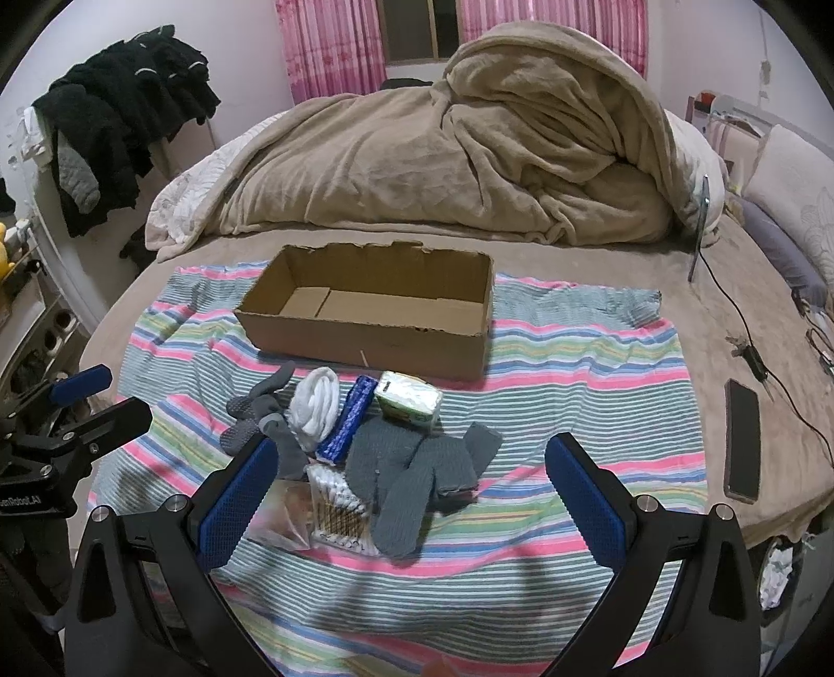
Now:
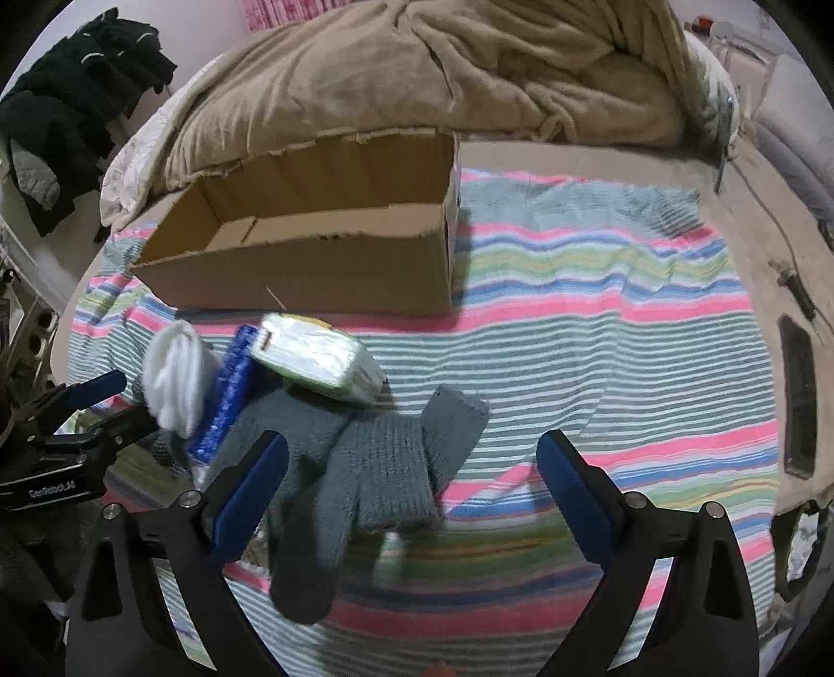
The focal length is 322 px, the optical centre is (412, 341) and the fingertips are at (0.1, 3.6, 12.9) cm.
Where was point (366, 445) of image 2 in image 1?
[436, 452]
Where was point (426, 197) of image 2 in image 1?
[466, 297]
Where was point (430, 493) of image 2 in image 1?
[475, 479]
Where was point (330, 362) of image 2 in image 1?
[427, 402]
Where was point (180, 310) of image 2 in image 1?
[263, 351]
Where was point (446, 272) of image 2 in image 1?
[484, 355]
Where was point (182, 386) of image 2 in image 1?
[325, 408]
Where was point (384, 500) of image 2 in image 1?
[451, 479]
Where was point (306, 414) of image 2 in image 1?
[399, 432]
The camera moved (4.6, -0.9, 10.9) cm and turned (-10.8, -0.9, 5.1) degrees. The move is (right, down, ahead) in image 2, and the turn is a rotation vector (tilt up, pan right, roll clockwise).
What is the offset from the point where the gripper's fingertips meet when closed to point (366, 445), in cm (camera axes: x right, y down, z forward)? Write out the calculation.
Same point in image 1: (436, 452)
Lens distortion: small
Corrected for the turn = (436, 452) rotated by (10.8, 0.9, -5.1) degrees = (447, 385)
Shift in x = 447 - 366 = 81 px
Pixels from centre = 447 - 412 = 35 px
Depth = (focal length * move right - pixels from centre * move ahead) / shift = (322 * 4.6 - 35 * 10.9) / 81 = (1481.2 - 381.5) / 81 = 1099.7 / 81 = 13.6 cm
Right of the camera ≈ -2.0 cm
Down from the camera ≈ 4.6 cm
From the fingertips = (right, down, depth) - fingertips = (-2.0, 4.6, 13.6) - (0.1, 3.6, 12.9) = (-2.1, 1.0, 0.7) cm
Between the fingers? maybe
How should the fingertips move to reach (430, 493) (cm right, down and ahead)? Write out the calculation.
Same point in image 1: (475, 479)
Lens distortion: small
Corrected for the turn = (475, 479) rotated by (10.8, 0.9, -5.1) degrees = (485, 406)
Shift in y = 406 - 493 = -87 px
Pixels from centre = 406 - 341 = 65 px
Depth = (focal length * move down - pixels from centre * move ahead) / shift = (322 * (-0.9) - 65 * 10.9) / (-87) = (-289.8 - 708.5) / (-87) = -998.3 / (-87) = 11.5 cm
Right of the camera ≈ 0.7 cm
Down from the camera ≈ 5.9 cm
From the fingertips = (right, down, depth) - fingertips = (0.7, 5.9, 11.5) - (0.1, 3.6, 12.9) = (0.6, 2.3, -1.4) cm
Between the fingers? no
